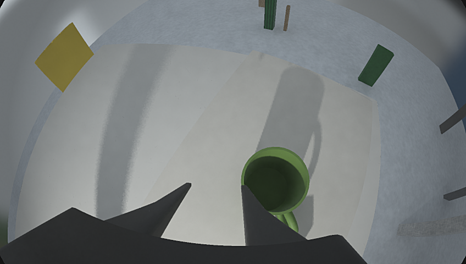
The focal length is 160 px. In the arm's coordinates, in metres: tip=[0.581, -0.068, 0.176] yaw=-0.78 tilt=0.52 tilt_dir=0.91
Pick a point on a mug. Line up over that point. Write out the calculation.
Mug: pixel (277, 181)
Spot straight below the gripper: (228, 195)
Error right in the picture ~ 0.077 m
Error up in the picture ~ 0.020 m
Picture right, in the arm's axes = (cos(yaw), sin(yaw)) = (cos(-0.78), sin(-0.78)) = (0.711, -0.703)
Picture up, in the arm's axes = (-sin(yaw), cos(yaw)) = (0.703, 0.711)
Move = error right * picture right + error up * picture up = 0.077 * (0.711, -0.703) + 0.020 * (0.703, 0.711) = (0.069, -0.040) m
Target = tip + move = (0.581, -0.068) + (0.069, -0.040) = (0.650, -0.108) m
Length of the move = sqrt(0.069**2 + (-0.040)**2) = 0.080 m
Lined up to begin with (within 0.02 m)? 0.080 >= 0.02, so no
